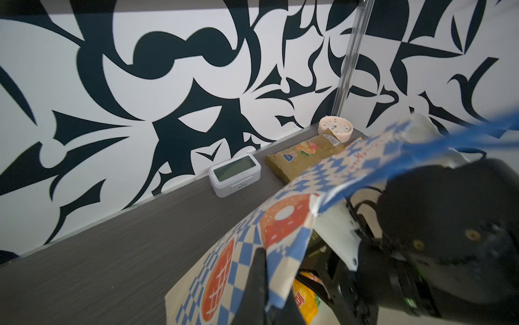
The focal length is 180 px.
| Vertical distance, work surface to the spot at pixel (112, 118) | 0.199 metres |
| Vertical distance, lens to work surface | 0.392 metres |
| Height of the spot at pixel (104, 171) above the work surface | 0.091 metres |
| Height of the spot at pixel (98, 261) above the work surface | 0.000 metres |
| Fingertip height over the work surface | 0.293 metres |
